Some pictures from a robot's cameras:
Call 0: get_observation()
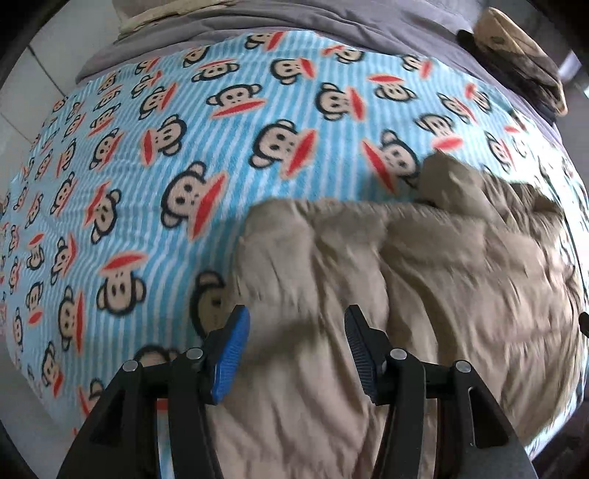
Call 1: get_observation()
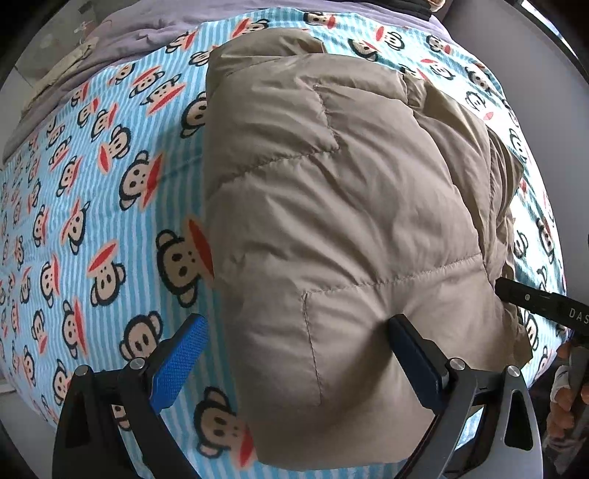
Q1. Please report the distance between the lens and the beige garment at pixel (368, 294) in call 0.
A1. 140 millimeters

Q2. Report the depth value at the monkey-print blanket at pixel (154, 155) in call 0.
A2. 225 millimeters

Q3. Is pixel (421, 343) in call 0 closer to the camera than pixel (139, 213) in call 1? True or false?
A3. true

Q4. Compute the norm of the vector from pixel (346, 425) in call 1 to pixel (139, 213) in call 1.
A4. 276 millimeters

